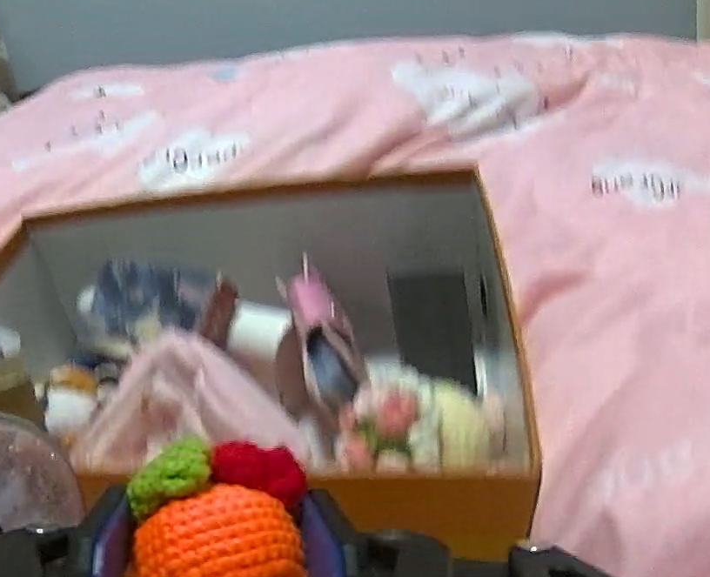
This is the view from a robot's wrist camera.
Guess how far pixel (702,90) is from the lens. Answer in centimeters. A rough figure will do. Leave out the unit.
95
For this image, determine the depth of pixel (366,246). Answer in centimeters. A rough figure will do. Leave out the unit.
39
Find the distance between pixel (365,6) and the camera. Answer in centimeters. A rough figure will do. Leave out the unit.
196
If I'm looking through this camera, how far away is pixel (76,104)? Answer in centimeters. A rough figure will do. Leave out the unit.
109
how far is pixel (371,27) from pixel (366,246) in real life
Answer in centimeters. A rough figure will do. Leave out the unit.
179
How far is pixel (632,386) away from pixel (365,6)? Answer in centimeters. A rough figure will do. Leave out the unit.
192
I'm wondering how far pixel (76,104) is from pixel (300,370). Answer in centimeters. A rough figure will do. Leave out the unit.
96
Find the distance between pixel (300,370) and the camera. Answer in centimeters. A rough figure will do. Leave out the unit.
35
